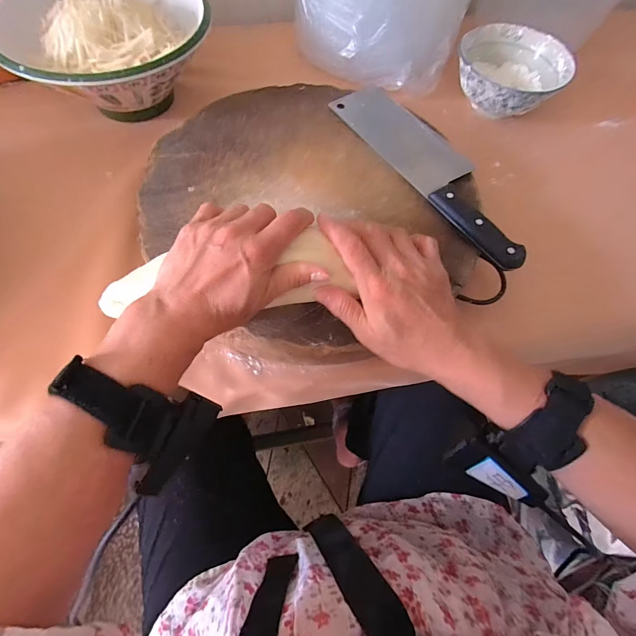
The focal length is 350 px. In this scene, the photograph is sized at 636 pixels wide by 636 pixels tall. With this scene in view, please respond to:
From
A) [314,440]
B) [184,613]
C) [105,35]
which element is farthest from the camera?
[314,440]

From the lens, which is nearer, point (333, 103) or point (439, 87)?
point (333, 103)

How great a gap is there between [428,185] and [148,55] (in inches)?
13.30

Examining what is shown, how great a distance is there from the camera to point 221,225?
0.26m

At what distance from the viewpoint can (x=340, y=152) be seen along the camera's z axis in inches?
15.89

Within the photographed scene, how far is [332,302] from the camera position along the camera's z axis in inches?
10.74

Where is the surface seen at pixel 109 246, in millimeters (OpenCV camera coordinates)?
(-220, -76, 372)

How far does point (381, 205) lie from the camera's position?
0.38 meters

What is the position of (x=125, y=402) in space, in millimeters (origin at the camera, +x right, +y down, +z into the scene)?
(-110, 48, 201)

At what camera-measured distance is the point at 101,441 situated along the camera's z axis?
7.64 inches

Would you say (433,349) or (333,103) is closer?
(433,349)

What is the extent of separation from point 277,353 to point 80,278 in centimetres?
21.6

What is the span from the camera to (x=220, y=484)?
42.9 centimetres

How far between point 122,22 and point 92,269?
275 millimetres

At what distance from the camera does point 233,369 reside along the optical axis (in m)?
0.33

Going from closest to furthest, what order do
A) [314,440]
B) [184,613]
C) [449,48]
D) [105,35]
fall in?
[184,613] → [105,35] → [449,48] → [314,440]

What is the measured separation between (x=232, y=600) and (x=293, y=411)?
2.323 ft

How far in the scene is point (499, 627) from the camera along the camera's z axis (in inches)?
9.75

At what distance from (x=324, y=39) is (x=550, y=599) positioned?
2.265 feet

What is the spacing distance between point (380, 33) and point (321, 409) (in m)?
0.84

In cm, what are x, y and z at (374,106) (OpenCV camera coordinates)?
(6.9, -25.9, 43.1)

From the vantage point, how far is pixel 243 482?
17.90 inches

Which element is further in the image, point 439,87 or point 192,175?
point 439,87
